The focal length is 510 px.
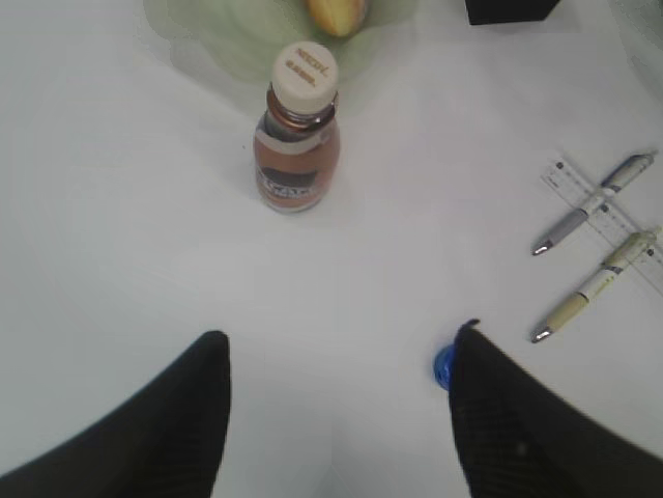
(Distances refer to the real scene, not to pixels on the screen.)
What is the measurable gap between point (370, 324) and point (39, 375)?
233 mm

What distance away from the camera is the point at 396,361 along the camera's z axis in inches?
15.03

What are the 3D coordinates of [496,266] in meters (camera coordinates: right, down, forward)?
(0.131, 0.027, 0.407)

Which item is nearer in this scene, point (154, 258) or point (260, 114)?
point (154, 258)

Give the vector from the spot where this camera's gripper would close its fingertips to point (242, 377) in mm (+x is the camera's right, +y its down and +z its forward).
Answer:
(-66, 72, 245)

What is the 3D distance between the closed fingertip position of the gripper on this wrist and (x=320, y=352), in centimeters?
26.2

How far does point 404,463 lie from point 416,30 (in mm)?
350

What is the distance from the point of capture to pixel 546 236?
0.416 m

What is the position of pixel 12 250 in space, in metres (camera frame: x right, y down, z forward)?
(-0.228, 0.013, 0.367)

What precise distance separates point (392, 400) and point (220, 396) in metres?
0.289

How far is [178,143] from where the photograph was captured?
0.398 m

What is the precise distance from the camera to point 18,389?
34.8 centimetres

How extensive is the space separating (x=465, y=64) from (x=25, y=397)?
42.3 centimetres

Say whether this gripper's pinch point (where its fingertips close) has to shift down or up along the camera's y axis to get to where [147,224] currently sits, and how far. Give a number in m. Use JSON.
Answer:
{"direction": "up", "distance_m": 0.037}

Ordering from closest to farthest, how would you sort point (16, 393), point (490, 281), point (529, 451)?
point (529, 451)
point (16, 393)
point (490, 281)

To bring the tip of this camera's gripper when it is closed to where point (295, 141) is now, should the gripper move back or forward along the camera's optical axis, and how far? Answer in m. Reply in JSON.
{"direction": "forward", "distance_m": 0.164}

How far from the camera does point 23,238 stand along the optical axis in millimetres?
370

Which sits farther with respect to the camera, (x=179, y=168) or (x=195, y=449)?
(x=179, y=168)

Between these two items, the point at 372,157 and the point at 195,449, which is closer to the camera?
the point at 195,449

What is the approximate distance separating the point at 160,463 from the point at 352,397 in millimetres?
311

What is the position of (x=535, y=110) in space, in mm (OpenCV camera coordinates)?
(174, -105, 441)

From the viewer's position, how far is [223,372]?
0.111 m

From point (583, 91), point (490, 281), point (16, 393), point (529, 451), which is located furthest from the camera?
point (583, 91)

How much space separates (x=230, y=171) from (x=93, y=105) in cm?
11.7

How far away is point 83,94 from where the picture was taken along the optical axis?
0.399m

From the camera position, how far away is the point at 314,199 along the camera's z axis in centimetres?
36.8

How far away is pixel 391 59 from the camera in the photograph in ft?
1.432
